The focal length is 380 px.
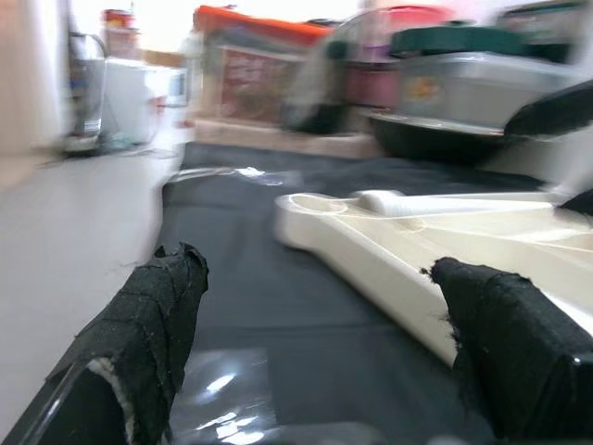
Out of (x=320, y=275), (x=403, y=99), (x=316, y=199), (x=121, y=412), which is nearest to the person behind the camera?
(x=121, y=412)

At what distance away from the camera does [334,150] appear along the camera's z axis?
106.5 centimetres

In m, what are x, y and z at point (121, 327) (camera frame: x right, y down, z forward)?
(-0.030, 0.018, 0.064)

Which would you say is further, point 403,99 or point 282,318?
point 403,99

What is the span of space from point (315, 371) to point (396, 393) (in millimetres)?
42

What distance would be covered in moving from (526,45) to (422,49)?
0.708ft

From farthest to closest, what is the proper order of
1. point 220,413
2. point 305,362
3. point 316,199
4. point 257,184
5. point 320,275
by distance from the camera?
1. point 257,184
2. point 316,199
3. point 320,275
4. point 305,362
5. point 220,413

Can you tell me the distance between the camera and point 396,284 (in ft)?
0.85

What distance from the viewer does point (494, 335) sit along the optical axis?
76mm

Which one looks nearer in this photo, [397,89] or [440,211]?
[440,211]

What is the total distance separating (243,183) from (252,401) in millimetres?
333

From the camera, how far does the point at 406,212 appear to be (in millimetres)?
355

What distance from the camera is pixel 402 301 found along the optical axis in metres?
0.25

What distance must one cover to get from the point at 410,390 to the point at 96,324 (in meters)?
0.17

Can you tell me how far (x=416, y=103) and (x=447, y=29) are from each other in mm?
161

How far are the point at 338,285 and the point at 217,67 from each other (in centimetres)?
84.8

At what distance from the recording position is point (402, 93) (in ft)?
3.01

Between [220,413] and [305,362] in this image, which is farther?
[305,362]

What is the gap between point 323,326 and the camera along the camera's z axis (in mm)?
236

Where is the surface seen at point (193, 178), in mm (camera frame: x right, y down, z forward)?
(-134, -52, 471)

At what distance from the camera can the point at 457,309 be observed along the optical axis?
0.09 m

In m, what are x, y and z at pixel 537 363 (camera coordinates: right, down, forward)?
(0.041, 0.025, 0.064)

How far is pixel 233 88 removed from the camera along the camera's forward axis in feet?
3.22
